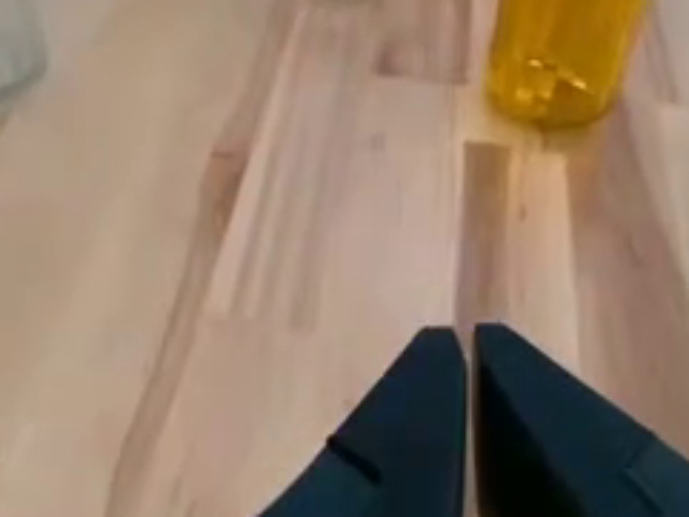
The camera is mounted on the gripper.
Need the closer of point x=187, y=284 and point x=195, y=52 to the camera. -> Closer: point x=187, y=284
Which is nearest the camera out of point x=298, y=292 and point x=284, y=72? -> Point x=298, y=292 is the nearer one.
whether point x=538, y=178 is farther from the viewer than point x=353, y=7 -> no
Now find how far point x=187, y=284 is from point x=298, y=292. -> 0.040 m
